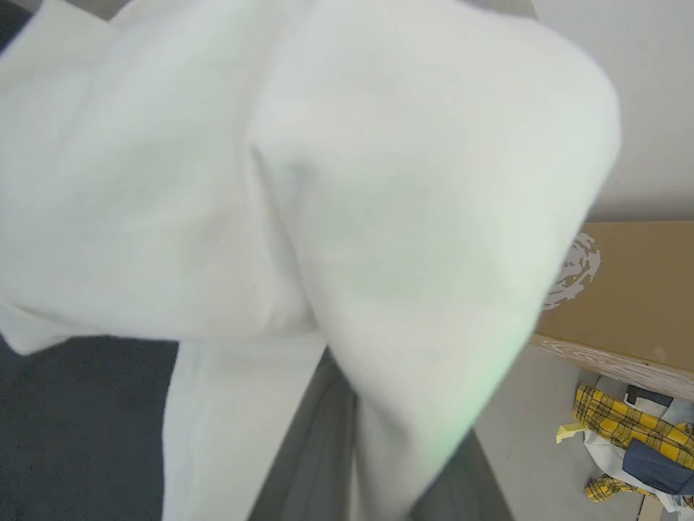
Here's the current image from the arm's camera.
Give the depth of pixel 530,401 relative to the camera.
It's roughly 85.6 centimetres from the lens.
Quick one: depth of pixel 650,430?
The depth is 82.8 centimetres.
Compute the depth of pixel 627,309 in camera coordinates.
About 54.0 centimetres.
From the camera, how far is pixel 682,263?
49.5 centimetres.
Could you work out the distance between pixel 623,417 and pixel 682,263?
About 62.1 centimetres, straight-line.
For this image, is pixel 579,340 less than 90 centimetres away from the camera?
yes
